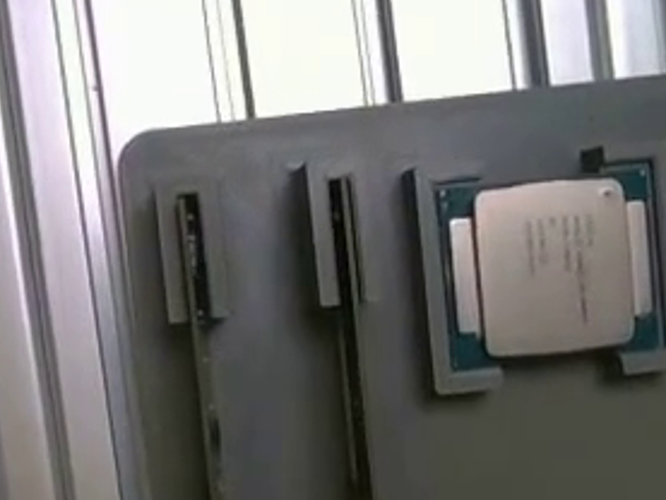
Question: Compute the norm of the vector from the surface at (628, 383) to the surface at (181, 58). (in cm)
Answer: 14.6 centimeters

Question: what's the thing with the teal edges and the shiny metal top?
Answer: it's a computer processor, or cpu.

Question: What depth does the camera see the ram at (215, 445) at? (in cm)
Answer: 23.7 centimeters

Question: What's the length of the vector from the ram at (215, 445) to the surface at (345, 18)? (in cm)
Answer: 11.9 centimeters

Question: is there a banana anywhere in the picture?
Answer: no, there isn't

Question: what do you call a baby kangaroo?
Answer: a joey

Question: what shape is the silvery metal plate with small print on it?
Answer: roughly square, rounded corners

